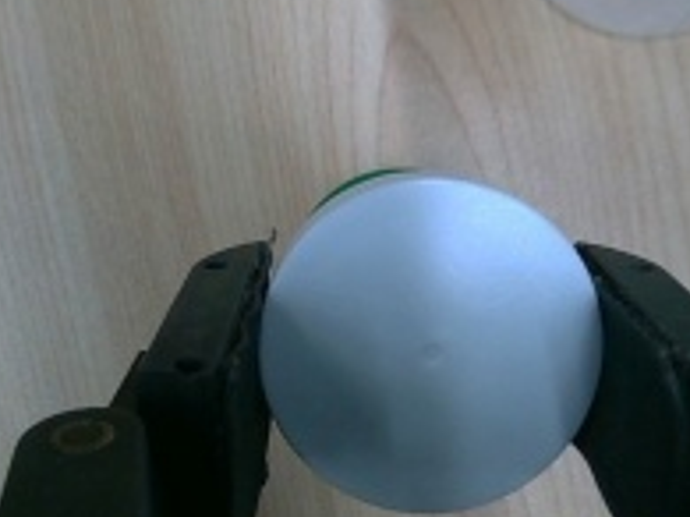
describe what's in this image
A black two-fingered gripper is closed around a round object with a smooth pale blue-grey top, above a light wood-look surface.

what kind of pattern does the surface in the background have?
It has a light wood-grain pattern.

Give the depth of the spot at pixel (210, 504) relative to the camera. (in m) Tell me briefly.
It's about 0.075 meters away.

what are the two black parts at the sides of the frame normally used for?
They are gripper fingers, used for grasping and holding objects.

